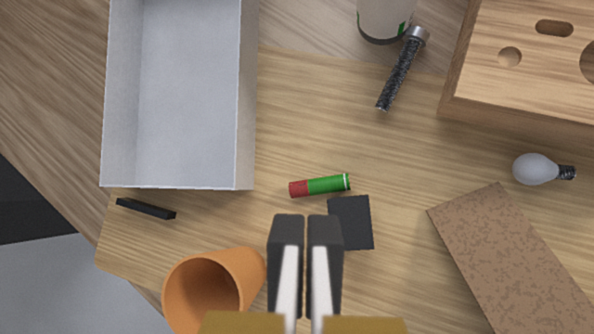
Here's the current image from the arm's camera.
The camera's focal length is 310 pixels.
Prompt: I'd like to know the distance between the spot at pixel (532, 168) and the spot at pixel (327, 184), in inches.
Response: 7.2 inches

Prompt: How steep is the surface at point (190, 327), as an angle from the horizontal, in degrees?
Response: 83°

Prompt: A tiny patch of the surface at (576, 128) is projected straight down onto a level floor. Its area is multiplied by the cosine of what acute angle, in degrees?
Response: 90°

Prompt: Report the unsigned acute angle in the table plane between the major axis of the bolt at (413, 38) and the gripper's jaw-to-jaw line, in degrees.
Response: 65°

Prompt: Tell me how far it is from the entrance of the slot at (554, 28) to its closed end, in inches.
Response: 0.6 inches

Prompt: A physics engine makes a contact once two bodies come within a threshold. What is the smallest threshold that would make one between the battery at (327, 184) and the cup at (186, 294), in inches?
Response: 2.8 inches

